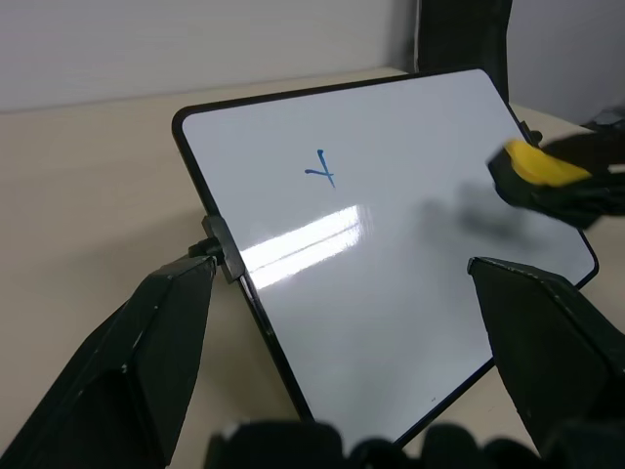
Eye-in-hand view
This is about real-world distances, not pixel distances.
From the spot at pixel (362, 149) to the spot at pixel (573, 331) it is 7.4 inches.
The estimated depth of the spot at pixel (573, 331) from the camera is 2.6 inches.
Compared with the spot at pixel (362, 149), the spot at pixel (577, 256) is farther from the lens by 2.4 inches.
